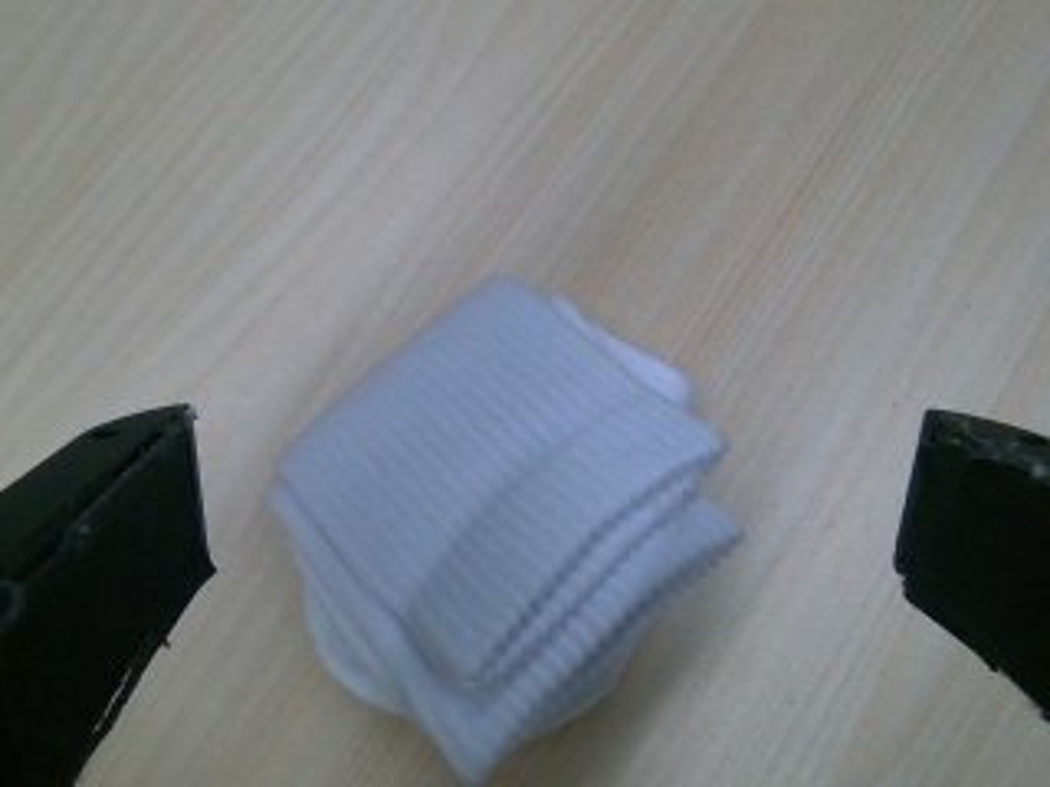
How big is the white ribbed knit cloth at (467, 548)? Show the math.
True size ≈ 10.4 cm
Endpoints: (339, 677), (655, 361)
Apparent size = √((655 - 339)² + (677 - 361)²) = 447 px
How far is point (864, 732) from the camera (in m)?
0.161
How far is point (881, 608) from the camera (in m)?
0.168
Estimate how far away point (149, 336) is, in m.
0.195
